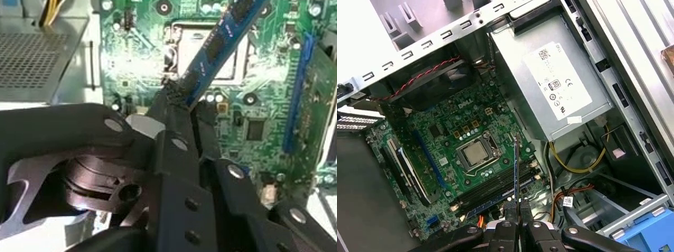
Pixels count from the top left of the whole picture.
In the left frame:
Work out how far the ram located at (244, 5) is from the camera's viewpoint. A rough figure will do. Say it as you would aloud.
One hundred fifty-five millimetres

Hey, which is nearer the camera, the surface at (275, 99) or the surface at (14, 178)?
The surface at (14, 178)

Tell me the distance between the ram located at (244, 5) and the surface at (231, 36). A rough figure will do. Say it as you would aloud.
Eleven millimetres

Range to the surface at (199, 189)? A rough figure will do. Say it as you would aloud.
One hundred millimetres

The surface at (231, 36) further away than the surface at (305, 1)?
No

